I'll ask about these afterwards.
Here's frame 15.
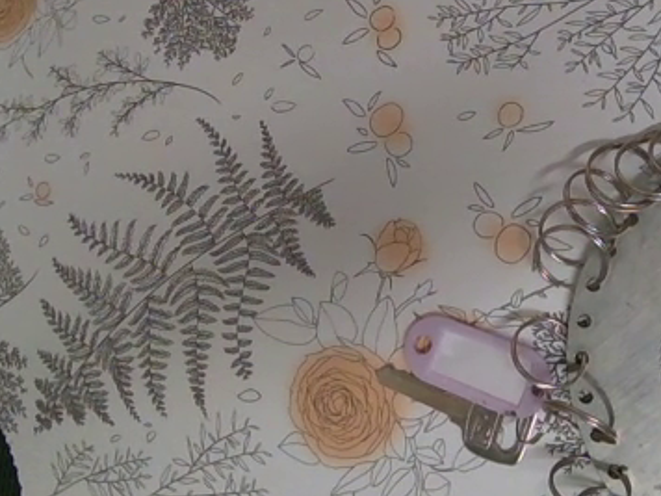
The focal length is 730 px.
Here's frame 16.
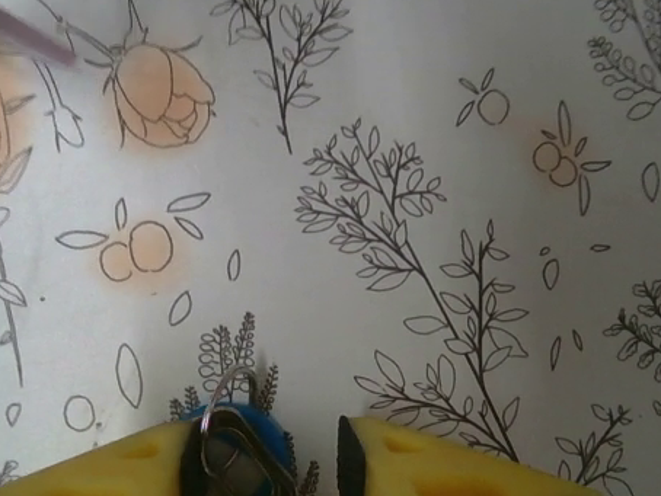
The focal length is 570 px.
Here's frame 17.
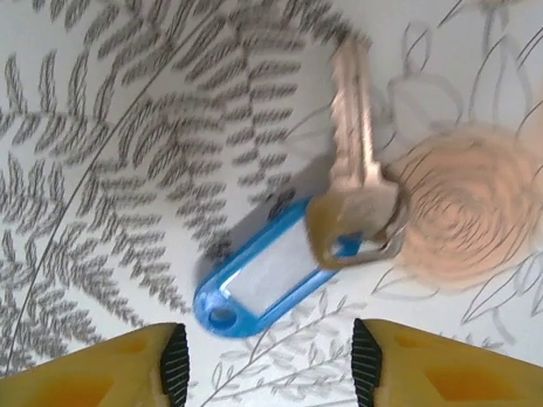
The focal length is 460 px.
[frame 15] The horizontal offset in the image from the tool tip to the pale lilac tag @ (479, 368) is 39 millimetres right.
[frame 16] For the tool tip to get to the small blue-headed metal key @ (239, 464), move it 6 millimetres left, 8 millimetres down and 3 millimetres forward.
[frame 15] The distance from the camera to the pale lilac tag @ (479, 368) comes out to 230 millimetres.
